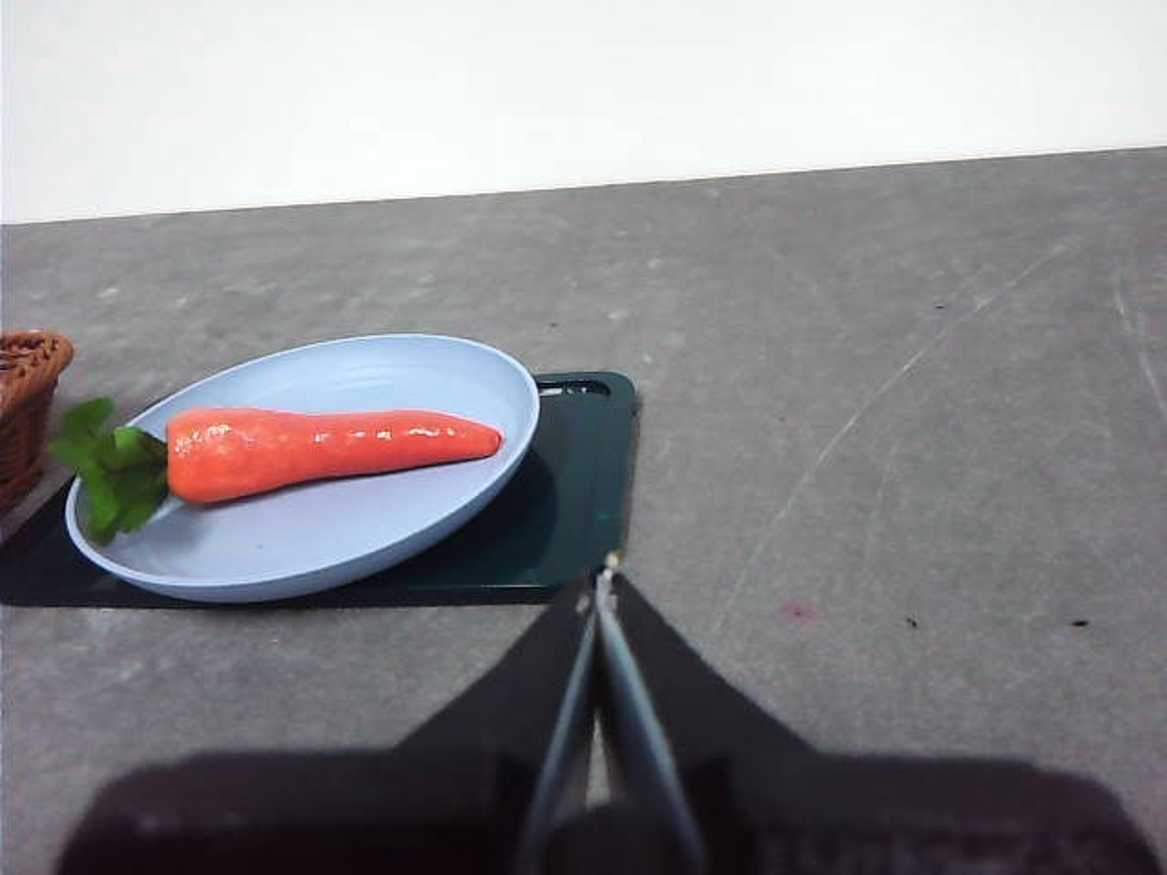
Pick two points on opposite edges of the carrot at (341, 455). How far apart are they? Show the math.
Actual span: about 12.6 cm
Endpoints: (168, 455), (484, 455)
Span in the image = 484 - 168 = 316 px
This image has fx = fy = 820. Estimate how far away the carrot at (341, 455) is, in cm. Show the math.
Depth = focal length * actual span / span in the image = 820 * 12.6 / 316 = 32.7 cm
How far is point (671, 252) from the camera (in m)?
0.570
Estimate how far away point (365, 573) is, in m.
0.298
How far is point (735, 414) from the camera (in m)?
0.391
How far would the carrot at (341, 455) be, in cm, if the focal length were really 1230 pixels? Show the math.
Depth = focal length * actual span / span in the image = 1230 * 12.6 / 316 = 49.0 cm
